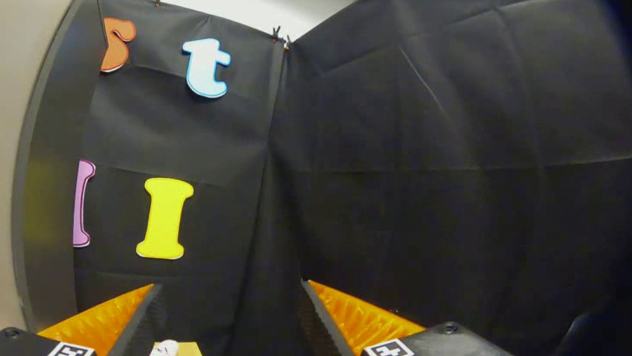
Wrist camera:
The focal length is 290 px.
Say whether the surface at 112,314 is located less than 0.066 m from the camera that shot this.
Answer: Nope
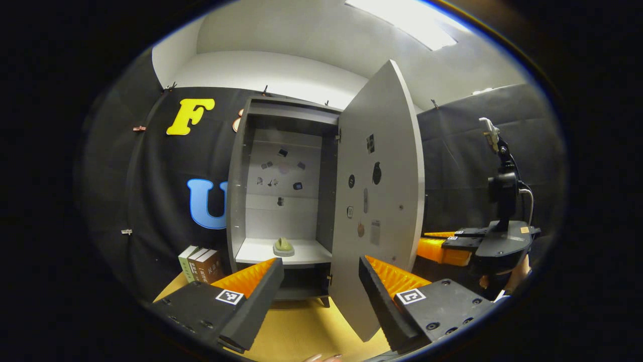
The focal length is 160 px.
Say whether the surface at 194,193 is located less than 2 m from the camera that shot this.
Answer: Yep
